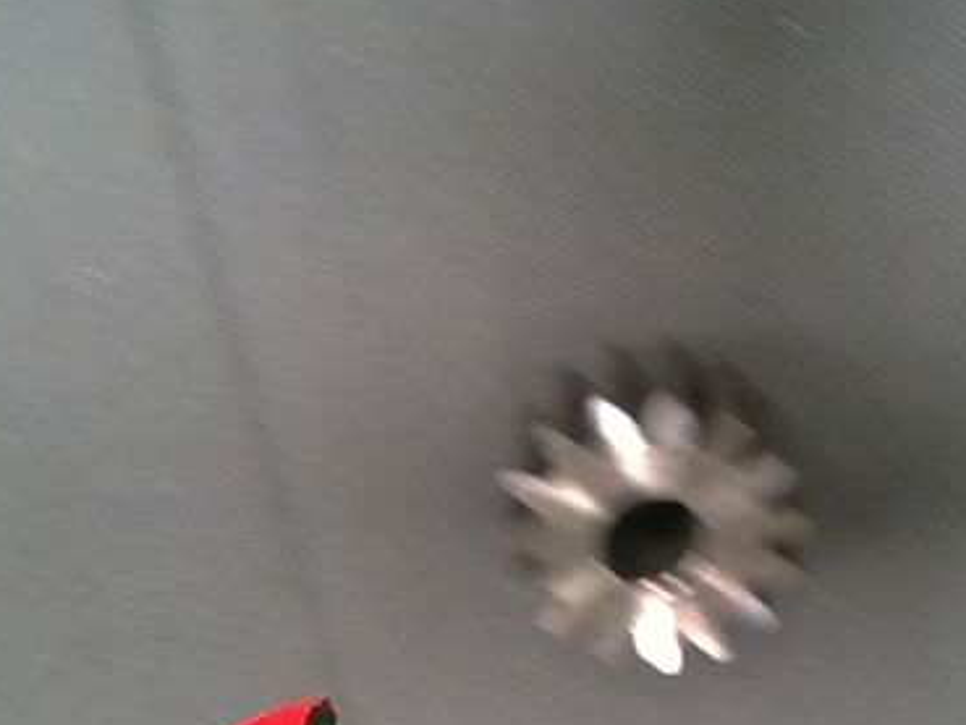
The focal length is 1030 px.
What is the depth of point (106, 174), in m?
0.144
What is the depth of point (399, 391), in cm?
15.9
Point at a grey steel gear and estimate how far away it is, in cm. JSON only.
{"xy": [661, 527], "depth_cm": 14.8}
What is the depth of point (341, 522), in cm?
16.9
